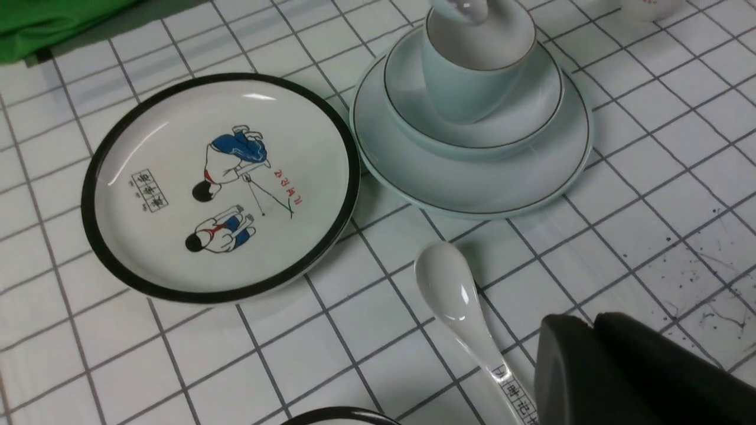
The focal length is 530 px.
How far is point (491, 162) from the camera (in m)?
0.393
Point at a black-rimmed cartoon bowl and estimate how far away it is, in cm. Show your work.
Pixel: (219, 195)
Endpoints: (84, 229), (355, 148)
Size in pixels = sqrt((355 - 84)^2 + (229 - 148)^2) = 283 px
Physical size ≈ 18.5 cm
Distance = focal length * physical size / size in pixels = 530 * 18.5 / 283 = 34.6 cm
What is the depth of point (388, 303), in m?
0.346
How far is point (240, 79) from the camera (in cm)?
41.1
